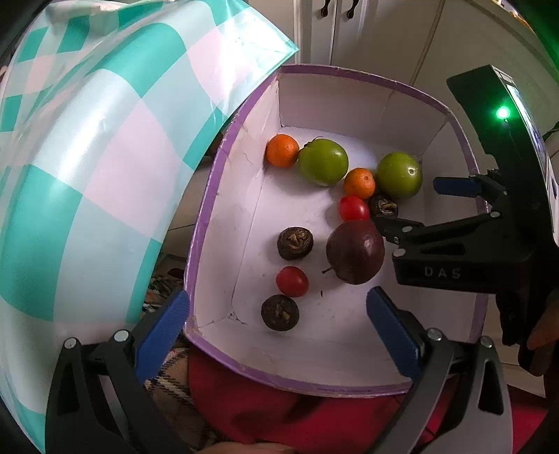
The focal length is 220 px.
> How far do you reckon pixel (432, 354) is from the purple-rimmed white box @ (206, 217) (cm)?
16.0 centimeters
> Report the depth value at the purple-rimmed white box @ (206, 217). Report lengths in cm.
15.7 centimeters
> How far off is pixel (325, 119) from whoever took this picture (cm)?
28.4 centimeters
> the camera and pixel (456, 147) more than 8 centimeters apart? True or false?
true
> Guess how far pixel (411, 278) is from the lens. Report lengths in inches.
4.2 inches
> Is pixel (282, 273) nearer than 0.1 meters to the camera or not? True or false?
false
